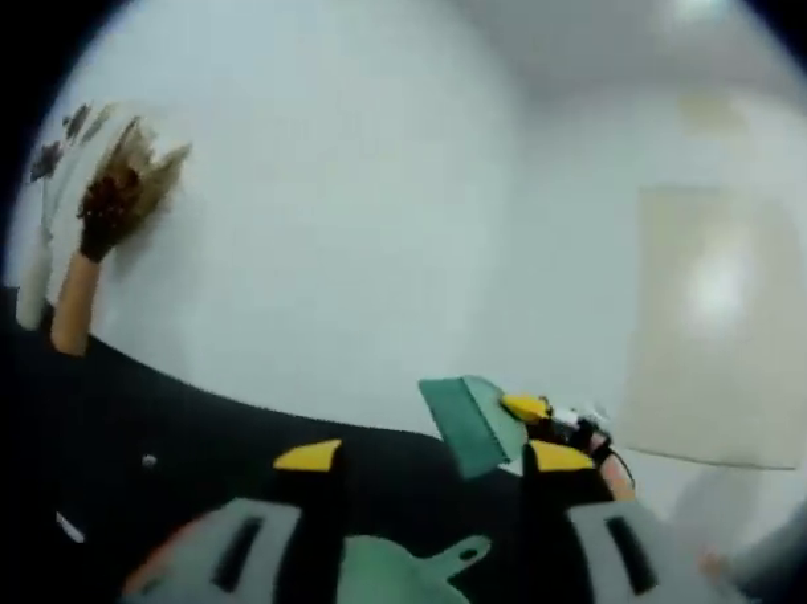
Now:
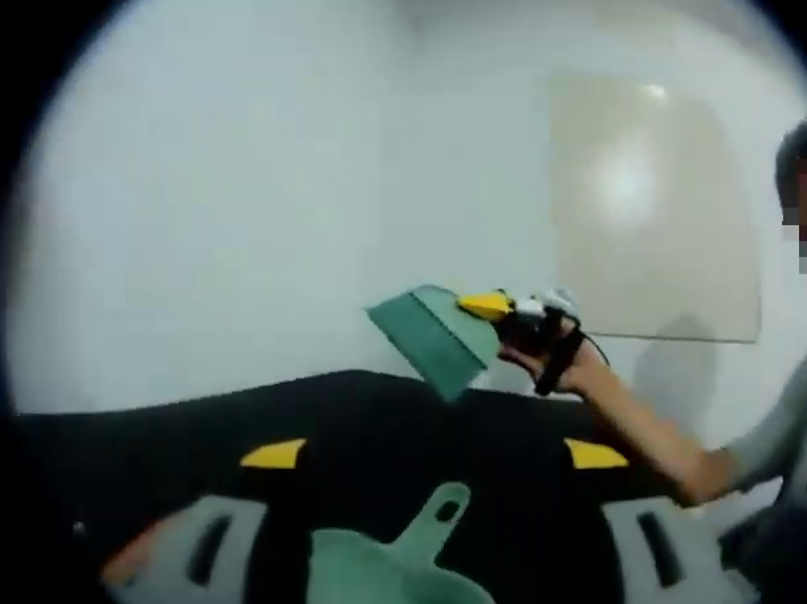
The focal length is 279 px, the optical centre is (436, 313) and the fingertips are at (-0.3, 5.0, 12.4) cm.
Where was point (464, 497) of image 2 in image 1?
[484, 548]
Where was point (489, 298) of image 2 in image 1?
[530, 402]
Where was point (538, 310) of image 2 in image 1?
[572, 422]
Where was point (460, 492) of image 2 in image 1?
[482, 544]
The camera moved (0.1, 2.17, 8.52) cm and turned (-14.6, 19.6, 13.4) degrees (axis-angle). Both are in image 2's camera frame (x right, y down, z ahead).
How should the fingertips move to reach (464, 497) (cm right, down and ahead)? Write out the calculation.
Same point in image 1: (484, 548)
Lens distortion: too large to triangulate
Depth ≈ 17.9 cm
Right of the camera ≈ 2.2 cm
Down from the camera ≈ 14.0 cm
Offset = (right, down, depth) - fingertips = (2.2, 14.0, 17.9) - (-0.3, 5.0, 12.4) = (2.5, 9.0, 5.5) cm
Between the fingers? no
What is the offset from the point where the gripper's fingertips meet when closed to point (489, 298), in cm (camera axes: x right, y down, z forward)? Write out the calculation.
Same point in image 1: (530, 402)
Lens distortion: too large to triangulate
Depth ≈ 30.7 cm
Right of the camera = (x - centre x) · depth / focal length = (489 - 436) · 30.7 / 279 = 5.8 cm
Down from the camera = (y - centre y) · depth / focal length = (298 - 313) · 30.7 / 279 = -1.7 cm
Offset = (right, down, depth) - fingertips = (5.8, -1.7, 30.7) - (-0.3, 5.0, 12.4) = (6.1, -6.7, 18.3) cm
Between the fingers? no
